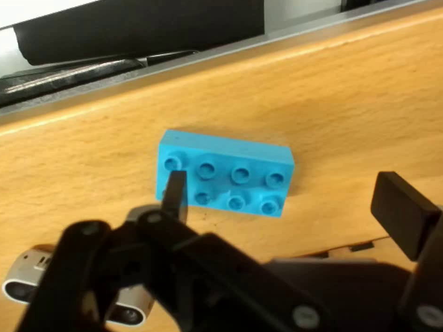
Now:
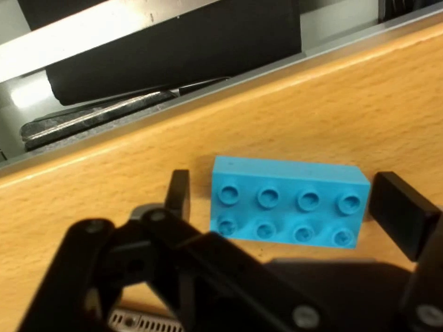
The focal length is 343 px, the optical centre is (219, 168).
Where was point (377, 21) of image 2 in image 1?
[339, 8]
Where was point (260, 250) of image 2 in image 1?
[204, 214]
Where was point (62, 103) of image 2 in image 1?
[30, 63]
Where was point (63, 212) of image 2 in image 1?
[25, 170]
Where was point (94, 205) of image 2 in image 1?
[53, 166]
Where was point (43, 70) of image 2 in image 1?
[11, 28]
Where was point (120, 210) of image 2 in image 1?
[78, 172]
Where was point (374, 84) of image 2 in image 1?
[306, 76]
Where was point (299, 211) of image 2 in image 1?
[232, 183]
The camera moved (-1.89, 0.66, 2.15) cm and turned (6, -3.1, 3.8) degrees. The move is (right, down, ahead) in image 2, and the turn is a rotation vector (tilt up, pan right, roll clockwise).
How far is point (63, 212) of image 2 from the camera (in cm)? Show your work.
Match in image 1: (25, 170)
Lens distortion: small
Without the rotation = (25, 170) rotated by (-6, 3.1, -3.8) degrees = (49, 218)
Parallax in x = 49 - 63 = -14 px
Pixels from centre = 49 - 219 = -170 px
Depth = (focal length · move right - pixels from centre · move ahead) / parallax = (343 · (-1.89) - (-170) · 2.15) / (-14) = (-648.27 - (-365.5)) / (-14) = -282.77 / (-14) = 20.2 cm
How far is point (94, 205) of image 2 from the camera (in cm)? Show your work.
Match in image 1: (53, 166)
Lens distortion: small
Without the rotation = (53, 166) rotated by (-6, 3.1, -3.8) degrees = (76, 212)
Parallax in x = 76 - 94 = -18 px
Pixels from centre = 76 - 219 = -143 px
Depth = (focal length · move right - pixels from centre · move ahead) / parallax = (343 · (-1.89) - (-143) · 2.15) / (-18) = (-648.27 - (-307.45)) / (-18) = -340.82 / (-18) = 18.9 cm
